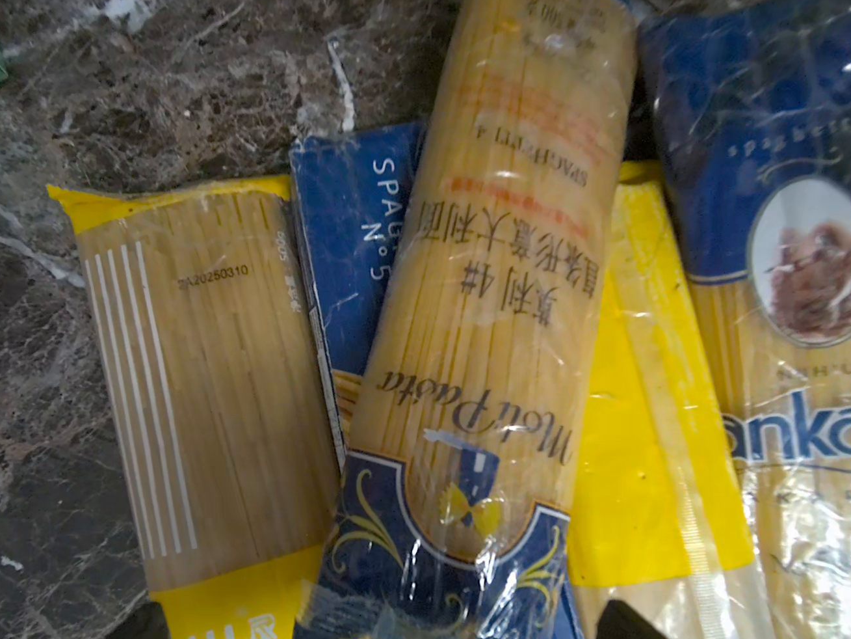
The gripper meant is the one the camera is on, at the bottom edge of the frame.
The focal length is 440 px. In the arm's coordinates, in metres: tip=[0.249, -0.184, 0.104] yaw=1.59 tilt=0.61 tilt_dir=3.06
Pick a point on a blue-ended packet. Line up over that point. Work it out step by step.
Blue-ended packet: pixel (484, 321)
Where the gripper would land: (367, 583)
Offset right in the image ≈ 0.037 m
Offset up in the image ≈ 0.072 m
Image right, in the arm's axes = (cos(yaw), sin(yaw)) = (cos(1.59), sin(1.59)) = (-0.019, 1.000)
Image up, in the arm's axes = (-sin(yaw), cos(yaw)) = (-1.000, -0.019)
Move = offset right * image right + offset up * image up = 0.037 * (-0.019, 1.000) + 0.072 * (-1.000, -0.019) = (-0.073, 0.036) m
Target = tip + move = (0.249, -0.184) + (-0.073, 0.036) = (0.176, -0.148) m
Distance to move = sqrt((-0.073)^2 + 0.036^2) = 0.081 m
Lined up to begin with (within 0.02 m)? 0.081 >= 0.02, so no
